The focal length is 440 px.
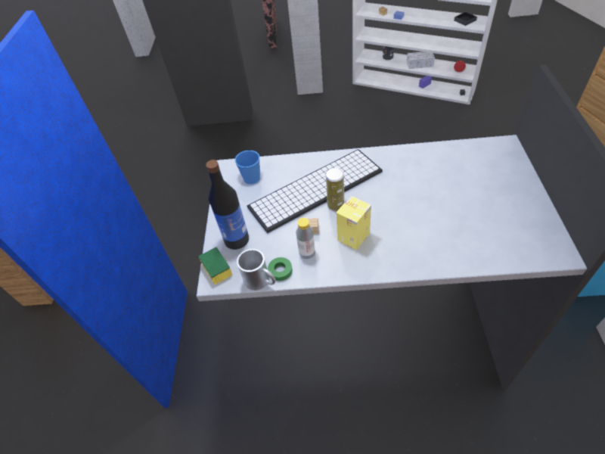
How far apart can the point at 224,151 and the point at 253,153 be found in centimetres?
152.6

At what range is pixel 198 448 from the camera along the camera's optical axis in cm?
174.8

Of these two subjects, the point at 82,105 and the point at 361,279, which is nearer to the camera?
the point at 361,279

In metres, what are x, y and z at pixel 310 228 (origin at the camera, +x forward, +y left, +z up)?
(1.171, -0.021, -0.005)

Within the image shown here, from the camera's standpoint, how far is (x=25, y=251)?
104.5 cm

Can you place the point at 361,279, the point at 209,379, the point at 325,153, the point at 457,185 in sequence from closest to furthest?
the point at 361,279 → the point at 457,185 → the point at 325,153 → the point at 209,379

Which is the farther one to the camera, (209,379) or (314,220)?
(209,379)

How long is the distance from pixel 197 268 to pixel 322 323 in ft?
2.412

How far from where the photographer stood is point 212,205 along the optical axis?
3.770ft

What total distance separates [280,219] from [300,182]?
6.31 inches

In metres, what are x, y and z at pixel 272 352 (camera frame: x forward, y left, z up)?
(1.977, 0.134, -0.562)

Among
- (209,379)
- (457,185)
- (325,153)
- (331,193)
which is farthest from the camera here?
(209,379)

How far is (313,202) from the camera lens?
4.446ft

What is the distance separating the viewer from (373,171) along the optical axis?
56.01 inches

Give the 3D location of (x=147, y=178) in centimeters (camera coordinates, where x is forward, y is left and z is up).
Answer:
(279.1, 97.9, 30.9)

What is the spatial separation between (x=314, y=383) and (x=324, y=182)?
36.64 inches

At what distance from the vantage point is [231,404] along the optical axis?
1846 millimetres

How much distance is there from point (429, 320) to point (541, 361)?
0.476 metres

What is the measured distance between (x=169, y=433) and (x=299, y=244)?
1125 mm

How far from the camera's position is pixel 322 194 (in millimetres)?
1372

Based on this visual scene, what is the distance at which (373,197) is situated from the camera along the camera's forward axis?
4.497ft

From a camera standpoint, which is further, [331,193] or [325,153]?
[325,153]

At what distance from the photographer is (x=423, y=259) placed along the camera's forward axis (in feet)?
3.965
